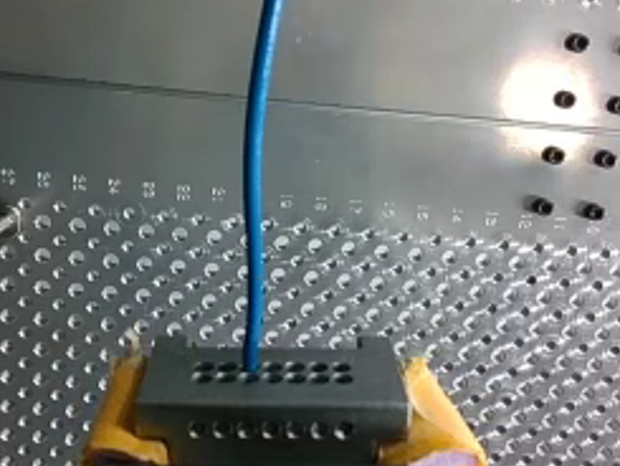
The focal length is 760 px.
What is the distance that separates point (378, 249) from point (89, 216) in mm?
170

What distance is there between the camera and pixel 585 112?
441mm

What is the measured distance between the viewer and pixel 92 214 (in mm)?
436

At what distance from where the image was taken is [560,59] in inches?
17.05

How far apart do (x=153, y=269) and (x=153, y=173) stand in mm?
58

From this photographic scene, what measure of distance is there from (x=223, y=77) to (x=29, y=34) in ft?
0.350

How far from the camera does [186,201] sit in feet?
1.436

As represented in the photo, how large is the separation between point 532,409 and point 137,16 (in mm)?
333

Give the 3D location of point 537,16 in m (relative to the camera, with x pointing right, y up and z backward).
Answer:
(0.121, 0.115, -0.426)

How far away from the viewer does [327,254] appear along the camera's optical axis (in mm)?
452

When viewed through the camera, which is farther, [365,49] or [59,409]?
[59,409]

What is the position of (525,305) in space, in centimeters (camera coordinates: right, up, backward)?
(13.0, -4.4, -46.8)

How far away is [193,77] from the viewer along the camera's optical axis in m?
0.421

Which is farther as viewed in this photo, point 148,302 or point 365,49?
point 148,302

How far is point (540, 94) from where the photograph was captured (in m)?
0.437

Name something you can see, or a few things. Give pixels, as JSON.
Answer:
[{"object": "grey connector", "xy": [272, 391]}, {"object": "blue cable", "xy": [256, 143]}]

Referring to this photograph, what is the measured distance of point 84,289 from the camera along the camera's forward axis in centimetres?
44.6

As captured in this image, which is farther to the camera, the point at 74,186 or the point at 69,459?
the point at 69,459
